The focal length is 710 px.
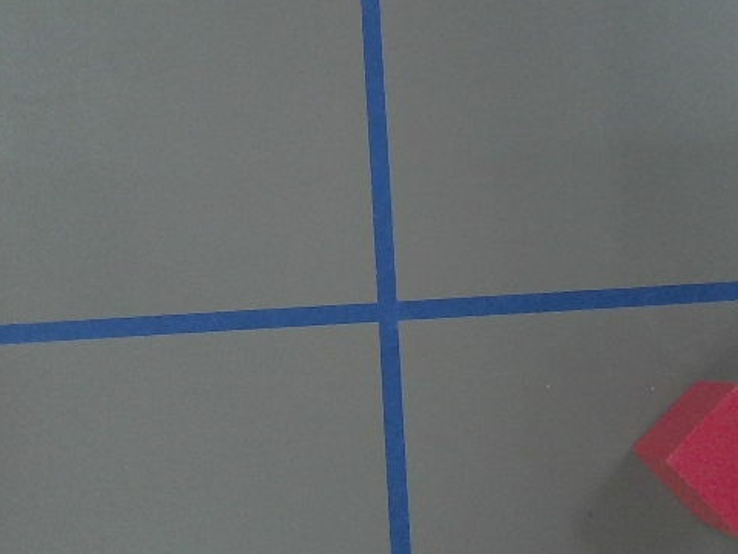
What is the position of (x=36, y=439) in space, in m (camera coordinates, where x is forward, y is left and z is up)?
(0.373, 0.170, -0.083)

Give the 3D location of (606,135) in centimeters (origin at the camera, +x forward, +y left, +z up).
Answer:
(37.4, -12.7, 7.5)

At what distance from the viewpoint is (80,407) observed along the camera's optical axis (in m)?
0.374

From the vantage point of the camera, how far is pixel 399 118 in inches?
14.98

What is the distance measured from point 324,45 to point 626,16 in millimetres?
165

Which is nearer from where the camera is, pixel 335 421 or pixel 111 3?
pixel 335 421

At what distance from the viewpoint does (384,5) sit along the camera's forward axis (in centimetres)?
38.8

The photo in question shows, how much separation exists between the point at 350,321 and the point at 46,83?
0.208m

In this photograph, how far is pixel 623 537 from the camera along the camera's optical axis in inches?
13.86

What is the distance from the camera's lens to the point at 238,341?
0.373 meters

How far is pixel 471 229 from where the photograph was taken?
37.2 cm

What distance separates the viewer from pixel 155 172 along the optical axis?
0.384m

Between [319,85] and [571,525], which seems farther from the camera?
[319,85]

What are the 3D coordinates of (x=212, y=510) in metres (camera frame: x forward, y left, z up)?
(0.365, 0.079, -0.118)

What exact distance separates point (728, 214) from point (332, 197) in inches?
8.24

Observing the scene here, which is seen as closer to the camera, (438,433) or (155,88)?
(438,433)

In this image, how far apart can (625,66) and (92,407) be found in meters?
0.332

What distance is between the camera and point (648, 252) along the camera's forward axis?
0.366 meters

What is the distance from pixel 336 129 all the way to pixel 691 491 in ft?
0.813

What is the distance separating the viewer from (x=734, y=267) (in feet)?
1.191

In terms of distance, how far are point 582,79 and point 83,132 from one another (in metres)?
0.268
